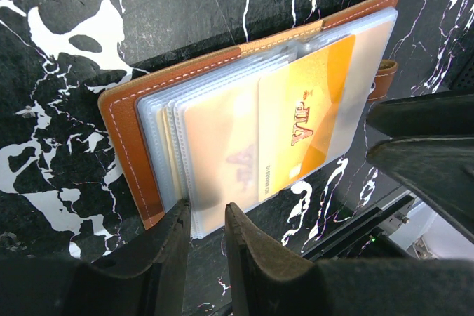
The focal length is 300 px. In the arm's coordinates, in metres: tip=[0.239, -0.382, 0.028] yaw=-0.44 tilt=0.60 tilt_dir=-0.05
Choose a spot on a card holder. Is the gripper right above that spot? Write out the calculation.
Card holder: at (118, 100)
Spot straight below the gripper: (203, 205)
Gap right in the picture ≈ -0.030 m
Gap up in the picture ≈ 0.062 m
Picture right, in the arm's axes = (cos(yaw), sin(yaw)) = (cos(-0.44), sin(-0.44)) = (0.905, -0.426)
Picture up, in the arm's axes = (-sin(yaw), cos(yaw)) = (0.426, 0.905)
Move = gap right × picture right + gap up × picture up = -0.030 × (0.905, -0.426) + 0.062 × (0.426, 0.905) = (-0.001, 0.069) m
Goal = tip + move = (0.239, -0.382) + (-0.001, 0.069) = (0.238, -0.313) m
Length of the move = √((-0.001)² + 0.069²) = 0.069 m
Lined up (within 0.02 m)? 0.069 ≥ 0.02, so no
